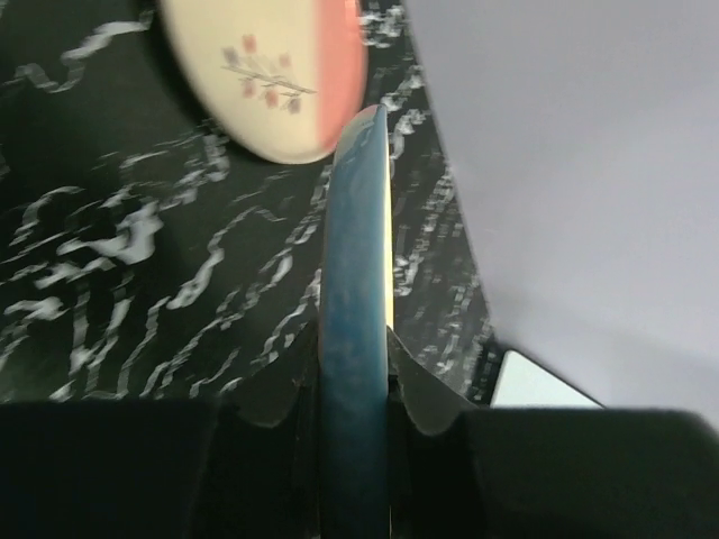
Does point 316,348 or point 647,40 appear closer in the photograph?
point 316,348

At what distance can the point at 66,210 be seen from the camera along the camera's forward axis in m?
0.230

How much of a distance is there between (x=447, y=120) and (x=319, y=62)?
0.873 ft

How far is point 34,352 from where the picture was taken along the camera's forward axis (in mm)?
223

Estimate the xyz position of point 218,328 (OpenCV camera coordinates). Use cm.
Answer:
(-10.4, 4.0, 32.0)

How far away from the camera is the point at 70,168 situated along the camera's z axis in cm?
23.0

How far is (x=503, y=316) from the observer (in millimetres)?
870

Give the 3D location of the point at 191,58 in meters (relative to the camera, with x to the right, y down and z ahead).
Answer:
(-0.105, -0.134, 0.270)

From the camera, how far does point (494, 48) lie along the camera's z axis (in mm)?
490

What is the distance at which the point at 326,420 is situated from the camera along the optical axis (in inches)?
3.67

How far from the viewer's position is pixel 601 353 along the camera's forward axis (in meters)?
0.821

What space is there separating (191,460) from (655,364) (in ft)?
3.051

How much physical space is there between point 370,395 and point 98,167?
0.226 m

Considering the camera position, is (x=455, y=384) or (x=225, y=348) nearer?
(x=225, y=348)

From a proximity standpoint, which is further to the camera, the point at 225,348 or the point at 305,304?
the point at 305,304

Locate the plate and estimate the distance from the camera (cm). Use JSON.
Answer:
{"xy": [357, 258], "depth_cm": 10.4}

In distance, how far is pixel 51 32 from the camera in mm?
218

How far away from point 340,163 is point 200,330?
0.228 m
